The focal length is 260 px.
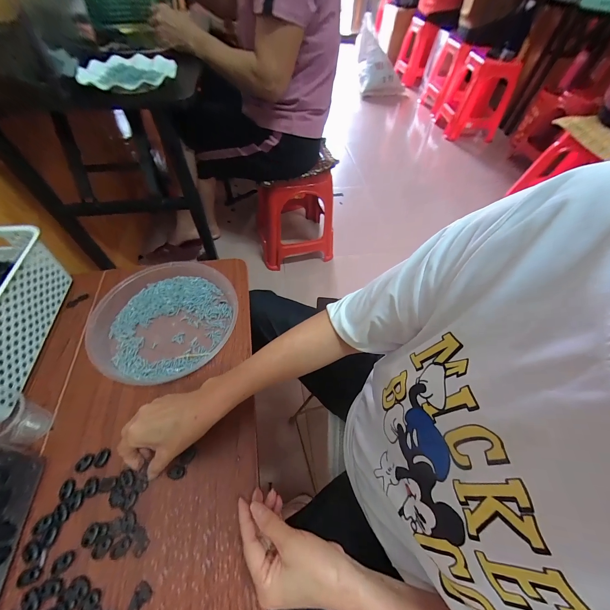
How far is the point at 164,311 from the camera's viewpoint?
478 mm

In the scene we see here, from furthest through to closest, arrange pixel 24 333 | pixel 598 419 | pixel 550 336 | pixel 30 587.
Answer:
1. pixel 24 333
2. pixel 30 587
3. pixel 550 336
4. pixel 598 419

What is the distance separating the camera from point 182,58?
0.723 meters

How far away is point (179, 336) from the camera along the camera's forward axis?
17.81 inches

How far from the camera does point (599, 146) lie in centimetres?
123.2

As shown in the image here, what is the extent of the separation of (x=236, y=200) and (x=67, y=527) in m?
1.583

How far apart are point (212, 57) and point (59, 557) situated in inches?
38.96

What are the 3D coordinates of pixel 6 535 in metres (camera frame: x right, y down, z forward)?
(-0.345, 0.266, 0.303)

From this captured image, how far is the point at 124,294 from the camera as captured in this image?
19.25 inches

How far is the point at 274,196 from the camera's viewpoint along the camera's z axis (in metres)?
0.984

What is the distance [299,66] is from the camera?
680mm

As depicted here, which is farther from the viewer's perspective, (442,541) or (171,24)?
(171,24)

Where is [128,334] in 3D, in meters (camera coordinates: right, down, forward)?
(-0.304, 0.051, 0.453)

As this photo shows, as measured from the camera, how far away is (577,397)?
5.58 inches

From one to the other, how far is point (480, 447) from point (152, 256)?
1394mm

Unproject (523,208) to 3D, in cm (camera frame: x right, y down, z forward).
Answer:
(16.1, -7.1, 19.4)

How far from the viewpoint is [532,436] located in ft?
0.526

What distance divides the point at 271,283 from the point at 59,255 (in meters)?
0.760

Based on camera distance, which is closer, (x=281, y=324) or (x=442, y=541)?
(x=442, y=541)

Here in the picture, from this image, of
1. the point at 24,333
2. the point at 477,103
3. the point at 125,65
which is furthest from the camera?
the point at 477,103

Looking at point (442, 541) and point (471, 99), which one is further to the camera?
point (471, 99)

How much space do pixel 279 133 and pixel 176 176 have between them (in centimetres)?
33.2

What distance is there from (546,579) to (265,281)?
1222 mm
